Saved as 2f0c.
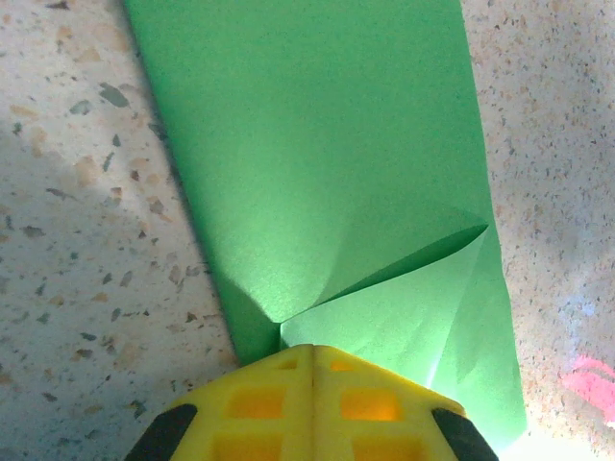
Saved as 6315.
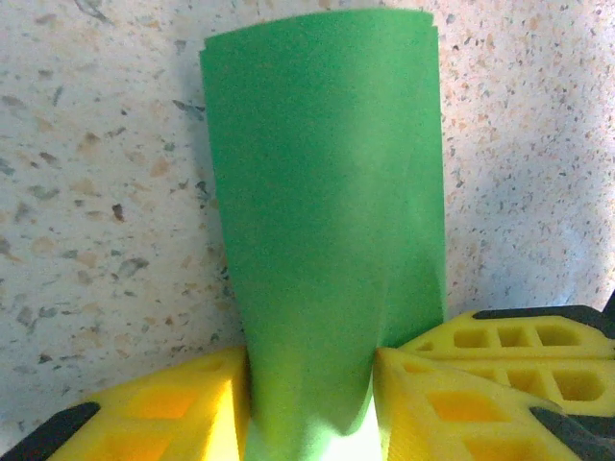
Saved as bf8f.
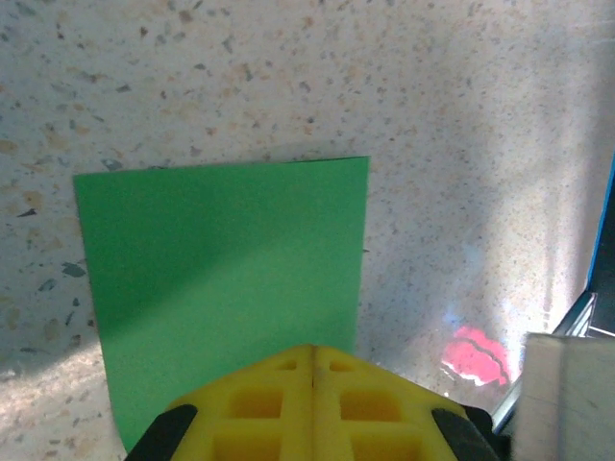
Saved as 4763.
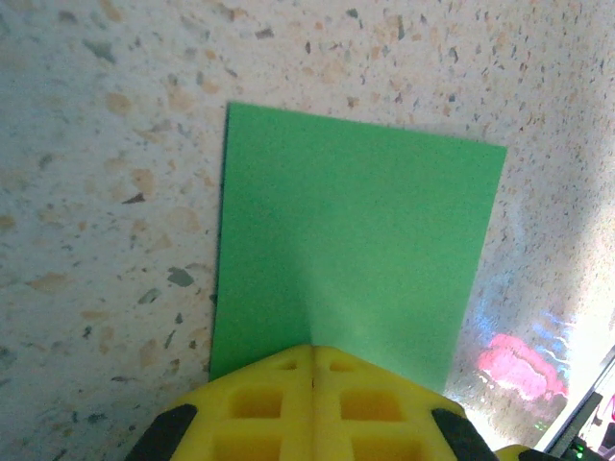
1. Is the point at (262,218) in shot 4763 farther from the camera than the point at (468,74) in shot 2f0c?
no
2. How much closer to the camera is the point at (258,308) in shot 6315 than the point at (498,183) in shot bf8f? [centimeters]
16.2
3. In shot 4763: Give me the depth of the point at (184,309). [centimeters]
6.8
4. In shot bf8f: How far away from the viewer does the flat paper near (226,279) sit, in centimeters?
11.6
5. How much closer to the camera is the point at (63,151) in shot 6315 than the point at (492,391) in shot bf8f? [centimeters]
26.8
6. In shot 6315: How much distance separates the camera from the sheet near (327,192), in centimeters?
7.1
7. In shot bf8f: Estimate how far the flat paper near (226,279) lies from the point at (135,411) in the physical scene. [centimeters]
4.5
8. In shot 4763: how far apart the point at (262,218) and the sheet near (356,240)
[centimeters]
2.8
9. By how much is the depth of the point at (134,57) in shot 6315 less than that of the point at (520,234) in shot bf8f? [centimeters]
22.1
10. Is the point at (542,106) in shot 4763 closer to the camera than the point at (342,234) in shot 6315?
no
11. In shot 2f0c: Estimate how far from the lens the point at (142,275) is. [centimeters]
7.3
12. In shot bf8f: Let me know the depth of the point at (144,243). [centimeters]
9.7
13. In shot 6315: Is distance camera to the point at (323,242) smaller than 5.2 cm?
no
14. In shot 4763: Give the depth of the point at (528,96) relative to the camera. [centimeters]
12.6
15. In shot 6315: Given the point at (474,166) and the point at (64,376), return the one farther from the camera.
point at (474,166)
